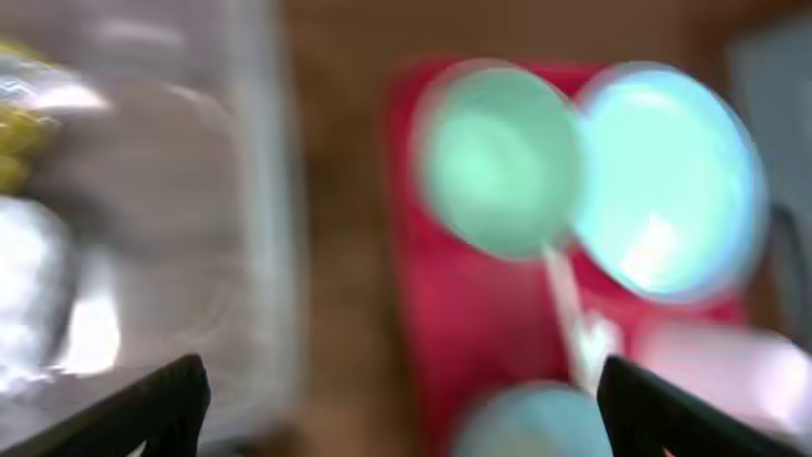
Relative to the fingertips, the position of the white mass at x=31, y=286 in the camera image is higher.
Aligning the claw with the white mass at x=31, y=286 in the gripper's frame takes 0.167 meters to the left and 0.030 meters down.
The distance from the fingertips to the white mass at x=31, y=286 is 0.188 meters.
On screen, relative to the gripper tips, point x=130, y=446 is lower.
